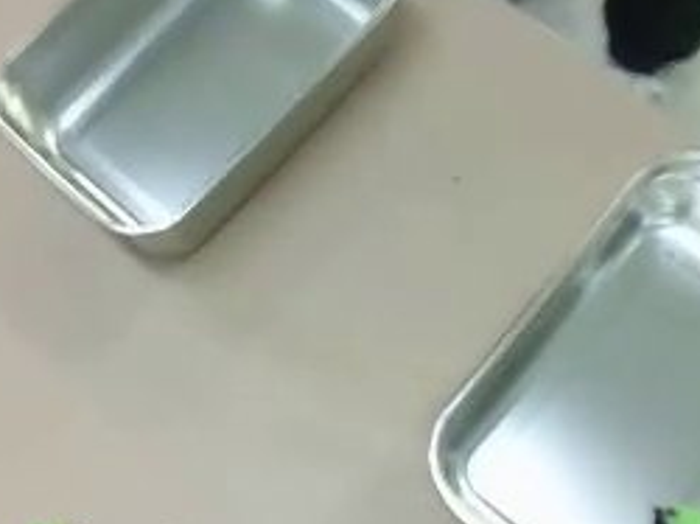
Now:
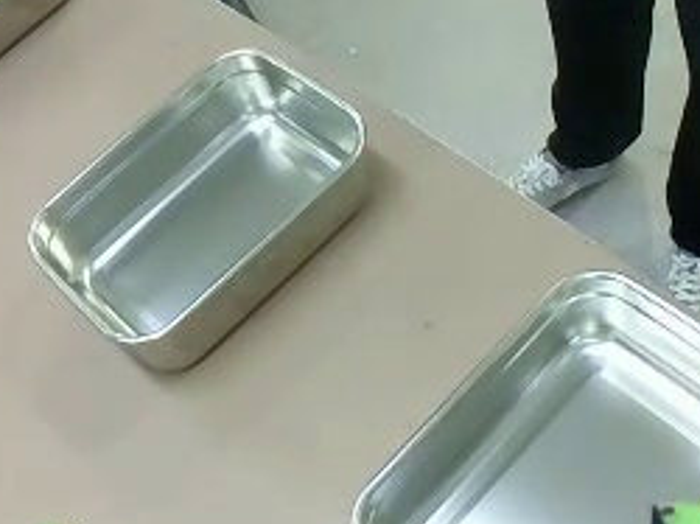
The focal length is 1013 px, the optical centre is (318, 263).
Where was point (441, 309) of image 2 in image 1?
[485, 180]
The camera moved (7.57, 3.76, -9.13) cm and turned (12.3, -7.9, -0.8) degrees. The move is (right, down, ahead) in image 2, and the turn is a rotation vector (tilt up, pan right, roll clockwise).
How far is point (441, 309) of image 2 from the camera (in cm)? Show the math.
In image 1: (485, 180)
Lens distortion: small
With the camera's turn undone = (485, 180) rotated by (-12.3, 7.9, 0.8) degrees = (634, 403)
Disparity in x = 634 − 441 = 193 px
Pixels from centre = 634 − 318 = 316 px
Depth = (focal length × move right − pixels from centre × move ahead) / disparity = (1013 × 7.57 − 316 × (-9.13)) / 193 = (7668.41 − (-2885.08)) / 193 = 10553.49 / 193 = 54.7 cm
